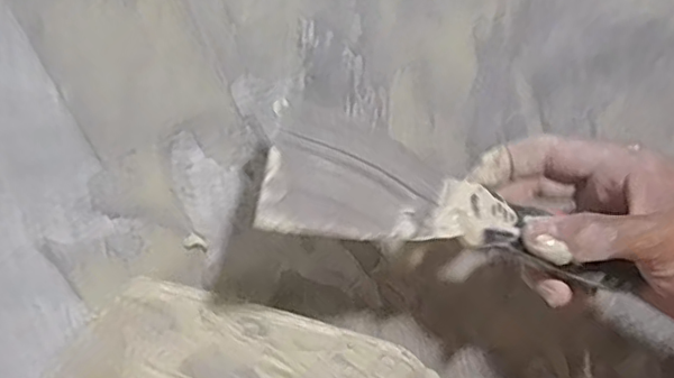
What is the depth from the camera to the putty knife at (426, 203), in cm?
30.8
